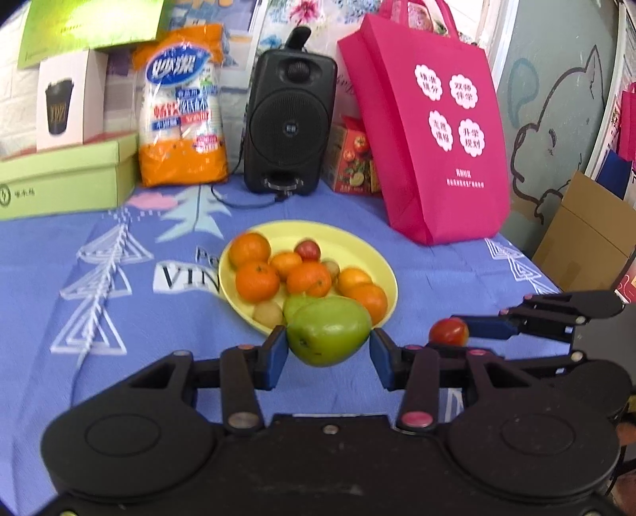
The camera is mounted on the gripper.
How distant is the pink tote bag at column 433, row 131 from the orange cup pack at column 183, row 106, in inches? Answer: 15.3
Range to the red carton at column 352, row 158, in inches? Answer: 18.4
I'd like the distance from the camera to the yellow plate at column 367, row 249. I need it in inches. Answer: 13.8
